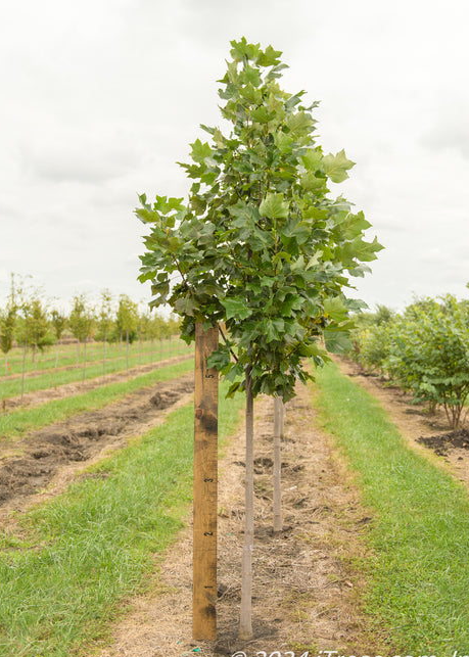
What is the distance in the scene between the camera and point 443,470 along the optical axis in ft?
24.4

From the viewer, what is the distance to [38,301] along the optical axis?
17530 mm

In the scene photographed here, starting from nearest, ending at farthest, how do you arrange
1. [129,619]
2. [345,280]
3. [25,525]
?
[345,280] → [129,619] → [25,525]

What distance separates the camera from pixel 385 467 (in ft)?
23.3

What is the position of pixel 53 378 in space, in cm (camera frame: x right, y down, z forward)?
(-708, 195, 1972)

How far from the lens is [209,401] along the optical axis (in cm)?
344

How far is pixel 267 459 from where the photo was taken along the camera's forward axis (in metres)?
8.37

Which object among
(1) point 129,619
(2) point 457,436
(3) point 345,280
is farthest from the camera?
(2) point 457,436

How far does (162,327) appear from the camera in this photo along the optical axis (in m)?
34.5

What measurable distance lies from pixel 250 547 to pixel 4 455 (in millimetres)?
6844

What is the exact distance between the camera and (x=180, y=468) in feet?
23.6

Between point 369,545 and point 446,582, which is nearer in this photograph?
point 446,582

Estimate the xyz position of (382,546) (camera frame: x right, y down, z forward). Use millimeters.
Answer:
(1395, 2048, 4749)

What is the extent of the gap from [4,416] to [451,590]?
1038 centimetres

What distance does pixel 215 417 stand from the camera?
3470 mm

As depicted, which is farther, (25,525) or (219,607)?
(25,525)

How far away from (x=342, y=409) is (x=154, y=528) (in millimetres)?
7694

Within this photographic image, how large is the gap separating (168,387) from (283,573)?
14355mm

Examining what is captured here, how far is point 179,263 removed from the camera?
3.05 m

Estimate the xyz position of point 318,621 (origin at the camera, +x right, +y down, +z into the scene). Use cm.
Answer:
(62, 215, 371)

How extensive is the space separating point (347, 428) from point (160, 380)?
11.6 m

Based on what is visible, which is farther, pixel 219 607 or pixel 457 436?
pixel 457 436

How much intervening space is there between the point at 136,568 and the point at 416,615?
2.32m
